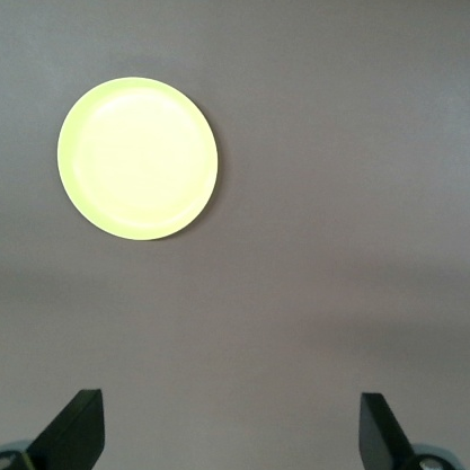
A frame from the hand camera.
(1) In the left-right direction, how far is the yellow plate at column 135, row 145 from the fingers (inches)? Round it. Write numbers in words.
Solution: left by five inches
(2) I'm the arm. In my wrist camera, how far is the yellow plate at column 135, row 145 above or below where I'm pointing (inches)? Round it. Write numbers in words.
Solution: up by five inches
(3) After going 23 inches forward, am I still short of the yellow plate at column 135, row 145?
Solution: no
